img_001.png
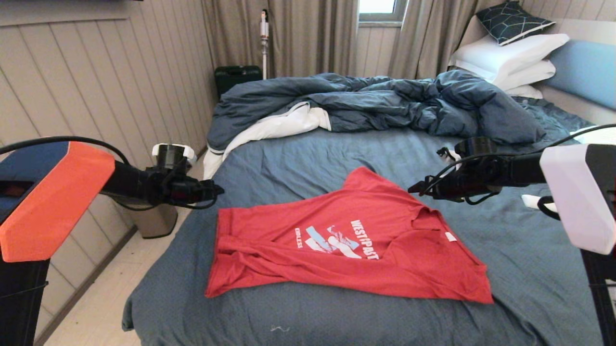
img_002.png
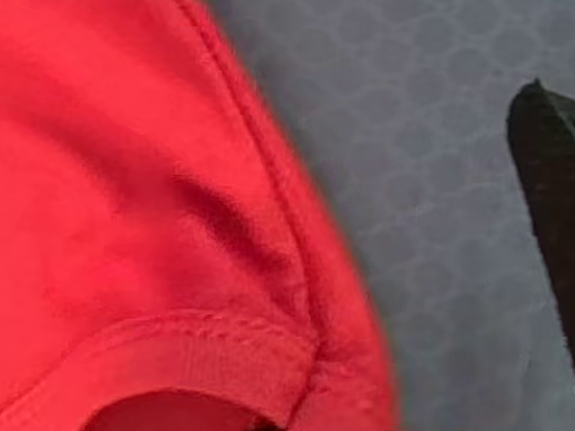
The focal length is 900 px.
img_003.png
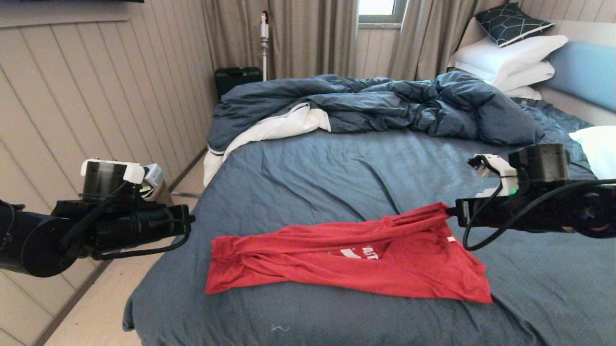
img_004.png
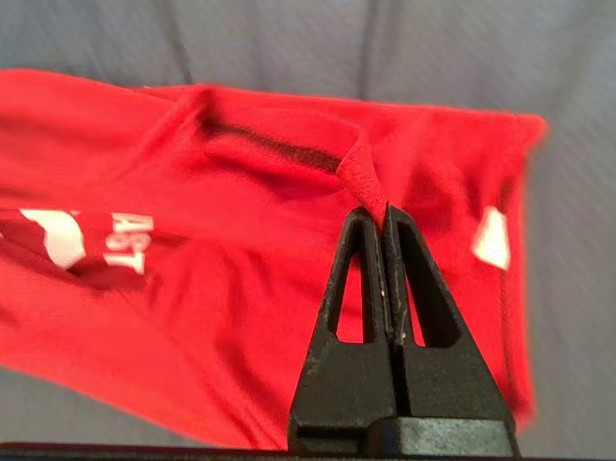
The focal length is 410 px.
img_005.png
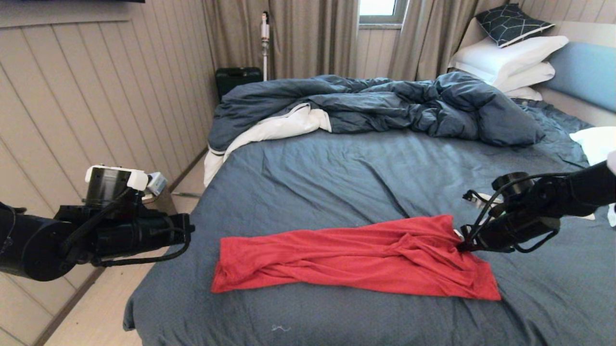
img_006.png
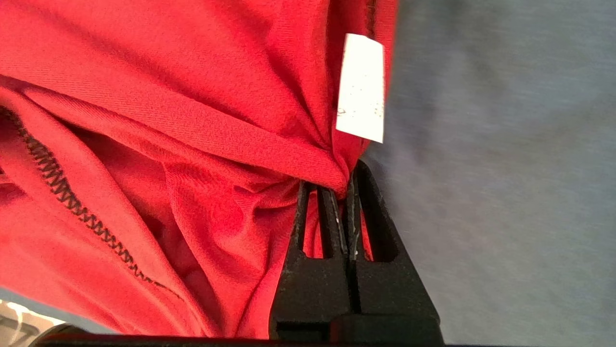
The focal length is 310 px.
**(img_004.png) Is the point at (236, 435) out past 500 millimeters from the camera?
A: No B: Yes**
A

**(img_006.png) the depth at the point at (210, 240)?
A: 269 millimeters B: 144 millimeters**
B

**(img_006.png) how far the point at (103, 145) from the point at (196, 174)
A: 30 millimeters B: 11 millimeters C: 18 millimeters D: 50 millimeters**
D

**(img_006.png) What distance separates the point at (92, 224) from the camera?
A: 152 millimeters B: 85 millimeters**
A

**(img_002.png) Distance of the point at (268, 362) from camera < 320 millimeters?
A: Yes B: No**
A

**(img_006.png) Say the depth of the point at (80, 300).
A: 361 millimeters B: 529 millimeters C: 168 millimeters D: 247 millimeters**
C

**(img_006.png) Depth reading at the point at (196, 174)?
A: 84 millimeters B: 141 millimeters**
B

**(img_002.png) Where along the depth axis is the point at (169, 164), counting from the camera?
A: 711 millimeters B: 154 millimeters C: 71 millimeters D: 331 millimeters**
B

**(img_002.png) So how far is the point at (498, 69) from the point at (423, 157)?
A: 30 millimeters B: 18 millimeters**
B

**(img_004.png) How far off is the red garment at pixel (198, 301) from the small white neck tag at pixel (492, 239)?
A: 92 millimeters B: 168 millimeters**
B

